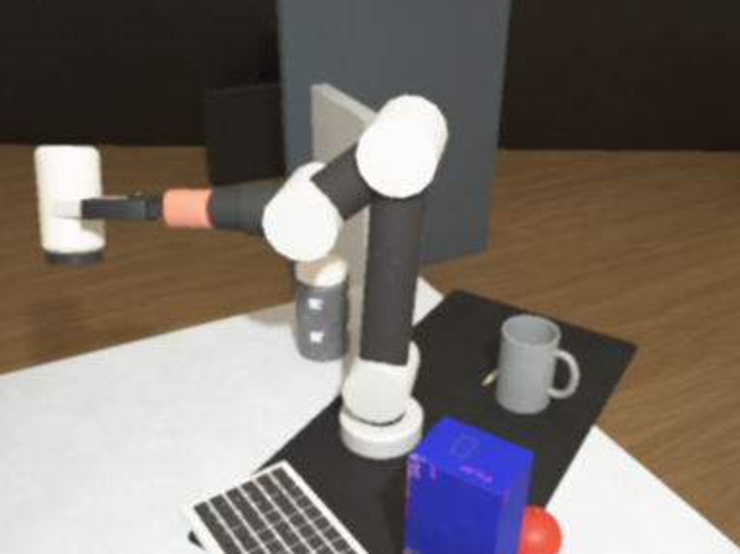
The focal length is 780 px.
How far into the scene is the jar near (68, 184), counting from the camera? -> 89.5 centimetres
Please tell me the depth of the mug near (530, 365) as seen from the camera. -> 99.2 centimetres
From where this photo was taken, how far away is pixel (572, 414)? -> 102.9 centimetres
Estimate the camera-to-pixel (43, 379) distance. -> 110.0 centimetres
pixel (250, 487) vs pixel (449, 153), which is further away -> Pixel (449, 153)
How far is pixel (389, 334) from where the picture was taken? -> 88.6 centimetres
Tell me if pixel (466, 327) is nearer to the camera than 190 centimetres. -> Yes
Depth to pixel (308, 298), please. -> 108.0 centimetres
